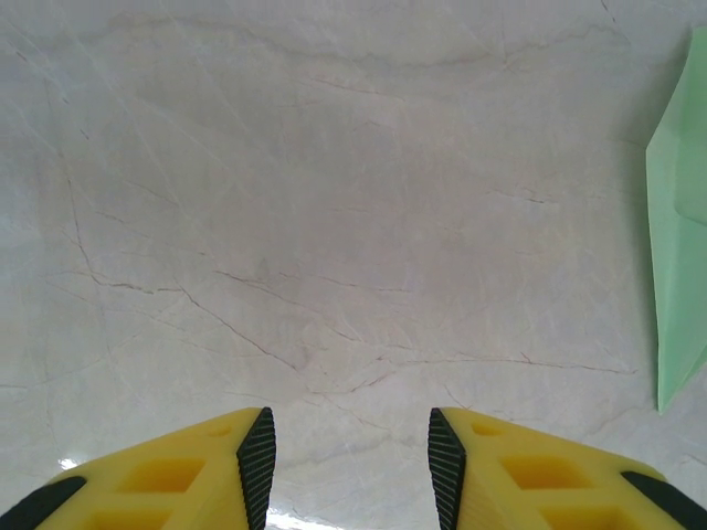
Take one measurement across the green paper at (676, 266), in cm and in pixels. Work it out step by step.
Physical size ≈ 16.2 cm
Endpoints: (676, 87), (676, 392)
Apparent size = 392 − 87 = 305 px
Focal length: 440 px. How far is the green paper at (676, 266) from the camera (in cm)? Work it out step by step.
Depth = focal length × physical size / apparent size = 440 × 16.2 / 305 = 23.4 cm
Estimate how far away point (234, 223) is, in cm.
19.0
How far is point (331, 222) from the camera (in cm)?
19.8
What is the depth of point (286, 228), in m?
0.194
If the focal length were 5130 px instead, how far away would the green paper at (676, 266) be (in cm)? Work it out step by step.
Depth = focal length × physical size / apparent size = 5130 × 16.2 / 305 = 272.5 cm
